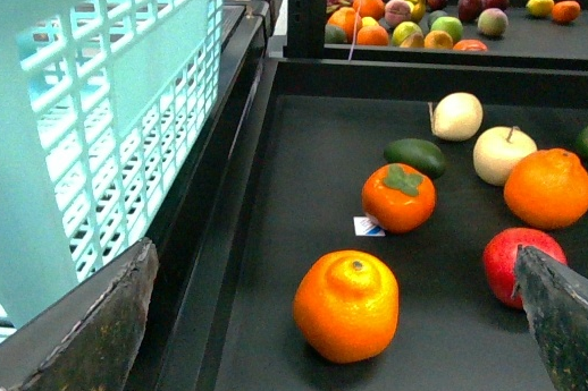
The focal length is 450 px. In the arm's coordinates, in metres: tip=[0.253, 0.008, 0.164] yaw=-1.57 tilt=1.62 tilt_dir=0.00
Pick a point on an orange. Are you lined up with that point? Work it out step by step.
Orange: pixel (346, 303)
Spot straight below the gripper: below the picture
Error right in the picture ≈ 0.044 m
Error up in the picture ≈ 0.209 m
Picture right, in the arm's axes = (cos(yaw), sin(yaw)) = (cos(-1.57), sin(-1.57)) = (0.001, -1.000)
Picture up, in the arm's axes = (-sin(yaw), cos(yaw)) = (1.000, 0.001)
Move = error right * picture right + error up * picture up = 0.044 * (0.001, -1.000) + 0.209 * (1.000, 0.001) = (0.209, -0.044) m
New position = tip + move = (0.253, 0.008) + (0.209, -0.044) = (0.462, -0.036) m
Length of the move = sqrt(0.209^2 + (-0.044)^2) = 0.214 m
Lined up (within 0.02 m)? 0.214 >= 0.02, so no
